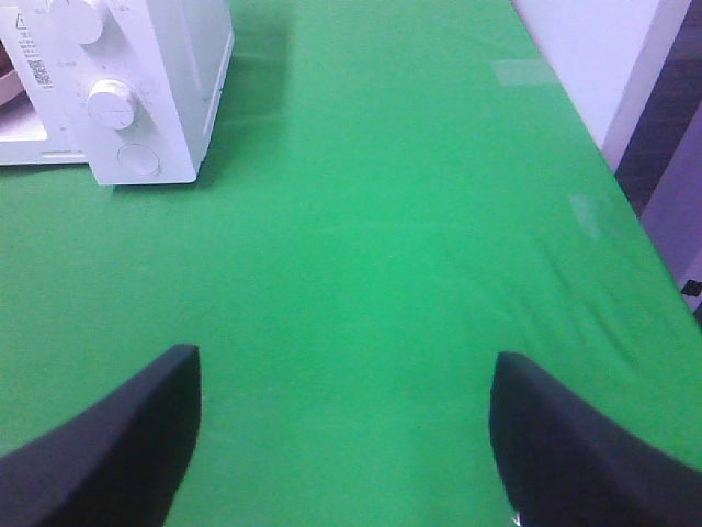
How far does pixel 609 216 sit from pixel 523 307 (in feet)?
0.451

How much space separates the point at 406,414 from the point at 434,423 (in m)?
0.019

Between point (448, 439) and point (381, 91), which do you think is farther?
point (381, 91)

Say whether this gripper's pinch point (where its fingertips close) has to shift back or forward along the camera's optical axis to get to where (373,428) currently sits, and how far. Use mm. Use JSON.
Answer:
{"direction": "forward", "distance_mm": 240}

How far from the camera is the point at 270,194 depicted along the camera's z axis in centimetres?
51.8

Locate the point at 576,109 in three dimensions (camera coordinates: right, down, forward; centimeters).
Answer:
(24.6, -14.6, 60.5)

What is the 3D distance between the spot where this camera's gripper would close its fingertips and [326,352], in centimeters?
28.5

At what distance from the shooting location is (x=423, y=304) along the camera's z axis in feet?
1.406

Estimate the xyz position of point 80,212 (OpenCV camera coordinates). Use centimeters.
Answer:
(-24.8, -2.8, 50.6)

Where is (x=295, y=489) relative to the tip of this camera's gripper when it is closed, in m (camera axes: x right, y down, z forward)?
(-0.034, 0.118, 0.215)

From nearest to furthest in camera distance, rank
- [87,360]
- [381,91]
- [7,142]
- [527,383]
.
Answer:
[527,383] → [87,360] → [7,142] → [381,91]

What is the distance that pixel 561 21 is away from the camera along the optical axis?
642mm

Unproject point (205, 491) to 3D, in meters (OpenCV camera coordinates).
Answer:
(-0.089, 0.151, 0.337)

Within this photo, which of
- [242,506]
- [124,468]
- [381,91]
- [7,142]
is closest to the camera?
[124,468]

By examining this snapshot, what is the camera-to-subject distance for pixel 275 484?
0.338 metres

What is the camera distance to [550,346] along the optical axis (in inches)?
15.80

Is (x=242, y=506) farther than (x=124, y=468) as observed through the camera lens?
Yes

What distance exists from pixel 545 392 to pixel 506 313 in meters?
0.333

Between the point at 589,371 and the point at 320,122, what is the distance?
1.199 ft

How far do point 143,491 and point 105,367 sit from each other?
34.5 centimetres

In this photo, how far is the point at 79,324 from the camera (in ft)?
1.383

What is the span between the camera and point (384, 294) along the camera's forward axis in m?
0.436

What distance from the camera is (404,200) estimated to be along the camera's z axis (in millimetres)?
511

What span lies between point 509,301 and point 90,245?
35.5 cm

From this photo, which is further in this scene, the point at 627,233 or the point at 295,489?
the point at 627,233

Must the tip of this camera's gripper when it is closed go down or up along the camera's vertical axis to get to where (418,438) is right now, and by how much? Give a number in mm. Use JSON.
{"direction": "down", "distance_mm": 95}

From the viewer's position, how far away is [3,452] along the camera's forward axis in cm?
35.4
